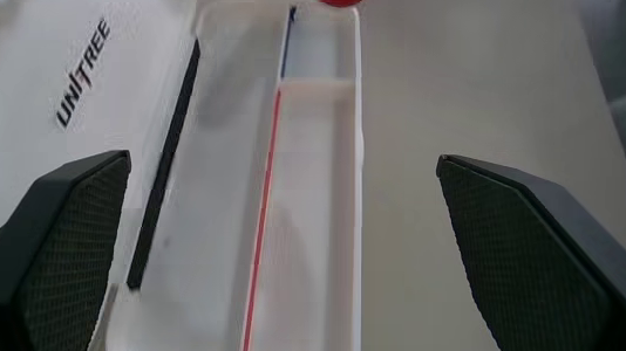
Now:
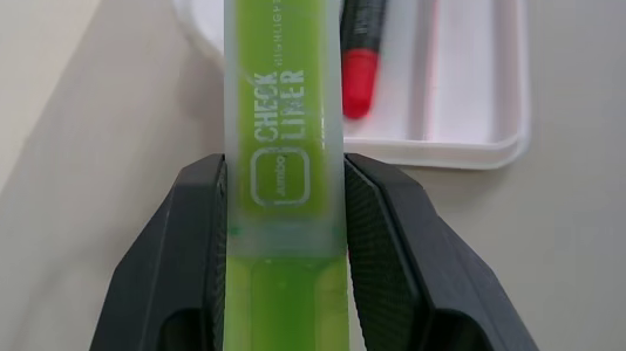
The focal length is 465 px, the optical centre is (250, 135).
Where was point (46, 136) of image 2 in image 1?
out of view
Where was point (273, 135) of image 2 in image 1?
out of view
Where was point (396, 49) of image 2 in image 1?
[221, 218]
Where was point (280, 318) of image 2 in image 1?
out of view
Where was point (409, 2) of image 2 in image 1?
[242, 156]
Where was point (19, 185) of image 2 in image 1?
out of view
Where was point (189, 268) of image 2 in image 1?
on the gripper
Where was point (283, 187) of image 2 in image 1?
out of view
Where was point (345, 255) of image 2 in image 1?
on the gripper
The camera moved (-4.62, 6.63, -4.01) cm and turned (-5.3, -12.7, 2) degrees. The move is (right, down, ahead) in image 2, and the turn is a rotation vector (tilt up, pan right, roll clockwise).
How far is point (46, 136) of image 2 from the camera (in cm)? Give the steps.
In image 1: out of view, so can't triangulate
Depth ≈ 35.1 cm
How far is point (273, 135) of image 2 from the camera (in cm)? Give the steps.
In image 1: out of view, so can't triangulate
Depth ≈ 9.3 cm
